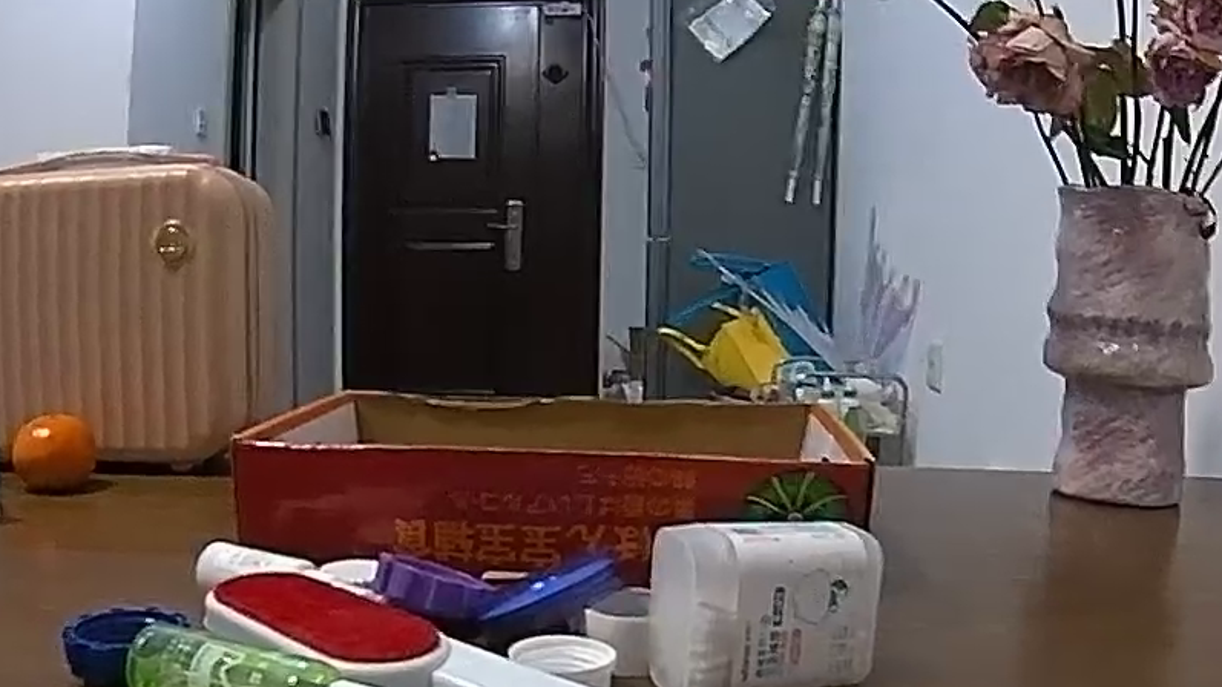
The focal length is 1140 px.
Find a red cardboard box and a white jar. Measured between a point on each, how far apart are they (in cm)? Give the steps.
Red cardboard box: pixel (552, 466), depth ≈ 56.1 cm
White jar: pixel (767, 612), depth ≈ 42.3 cm
Gap in the image plane ≈ 10.0 cm
Depth gap = 56.1 − 42.3 = 13.8 cm
Straight-line distance = √(gap in the image plane² + depth gap²) = √(10.0² + 13.8²) = 17.0 cm
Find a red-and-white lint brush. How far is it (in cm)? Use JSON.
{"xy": [422, 650], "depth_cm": 41.0}
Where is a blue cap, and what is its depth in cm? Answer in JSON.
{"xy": [106, 643], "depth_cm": 41.9}
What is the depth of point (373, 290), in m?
5.179
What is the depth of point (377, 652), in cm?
40.7
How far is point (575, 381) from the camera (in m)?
5.234
